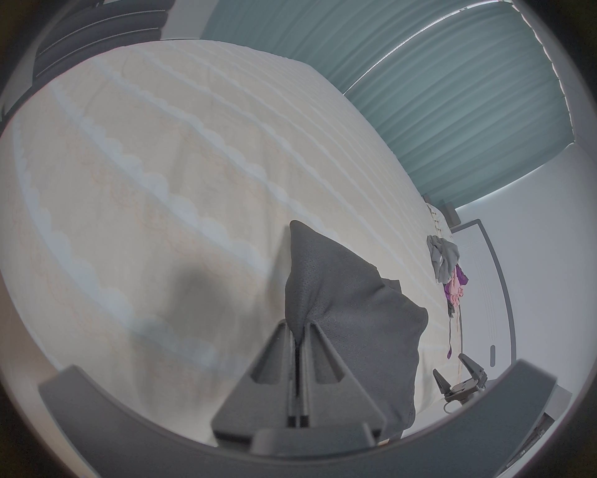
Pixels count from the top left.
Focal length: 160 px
| the point at (x=221, y=150) observed depth | 138 millimeters |
| more remote of the point at (x=352, y=241) and the point at (x=234, y=217) | The point at (x=352, y=241) |
| further back: the point at (x=287, y=155) or the point at (x=319, y=157) | The point at (x=319, y=157) |
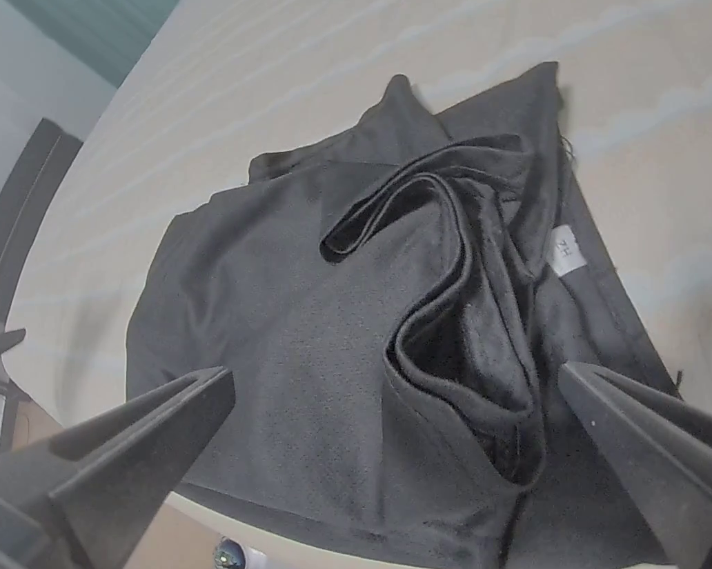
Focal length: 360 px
| the point at (x=281, y=10) observed depth | 386 millimeters |
| more remote of the point at (x=597, y=177) and the point at (x=182, y=83) | The point at (x=182, y=83) |
| further back: the point at (x=167, y=127) or the point at (x=648, y=155) | The point at (x=167, y=127) |
